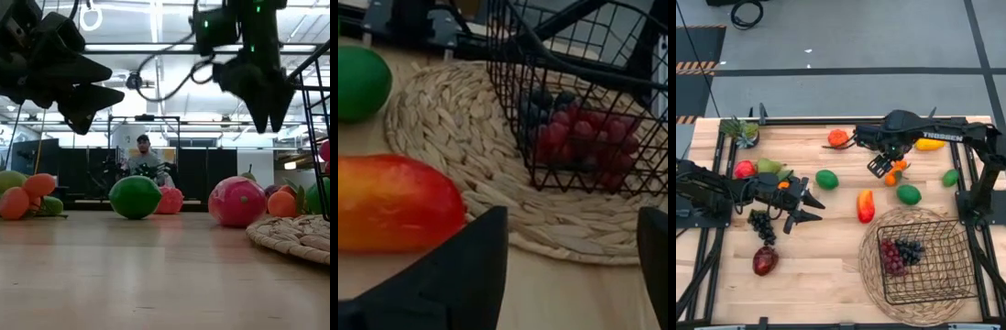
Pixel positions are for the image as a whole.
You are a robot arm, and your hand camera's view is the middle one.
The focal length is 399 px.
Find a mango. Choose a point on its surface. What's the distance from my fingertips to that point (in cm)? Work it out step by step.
Where the fingertips would meet: at (580, 229), depth ≈ 11.0 cm
Mango: at (366, 201), depth ≈ 23.5 cm
Ahead = object depth - fingertip depth = 23.5 - 11.0 = 12.5 cm
Right of the fingertips ≈ -11.5 cm
Down from the fingertips ≈ 0.6 cm
Distance = sqrt(ahead^2 + right^2 + down^2) = sqrt(12.5^2 + (-11.5)^2 + 0.6^2) = 17.0 cm
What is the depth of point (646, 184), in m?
0.41
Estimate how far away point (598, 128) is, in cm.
33.5
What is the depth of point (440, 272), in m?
0.07
